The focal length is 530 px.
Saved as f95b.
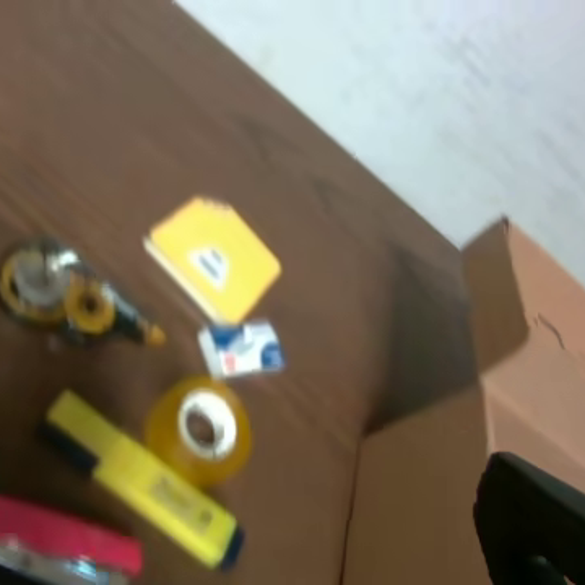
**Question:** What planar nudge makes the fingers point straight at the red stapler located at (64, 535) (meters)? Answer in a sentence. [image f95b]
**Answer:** Aiming the tool tip at the red stapler located at (64, 535) without moving forward requires 0.068 m left and 0.112 m down.

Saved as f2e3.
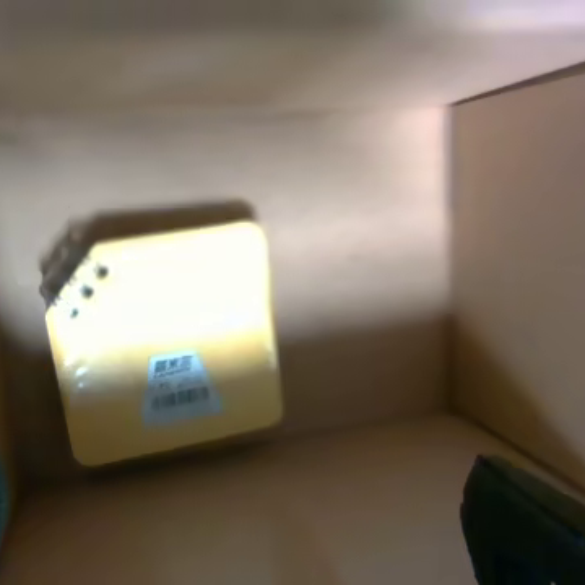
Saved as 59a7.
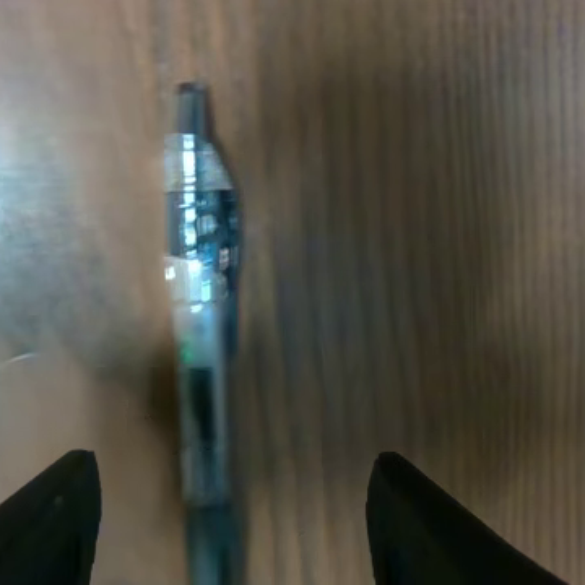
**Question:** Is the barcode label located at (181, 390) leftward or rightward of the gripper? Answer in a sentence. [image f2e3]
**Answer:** The barcode label located at (181, 390) is positioned to the gripper's left.

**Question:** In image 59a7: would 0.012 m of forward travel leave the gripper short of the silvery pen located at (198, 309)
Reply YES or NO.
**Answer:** YES

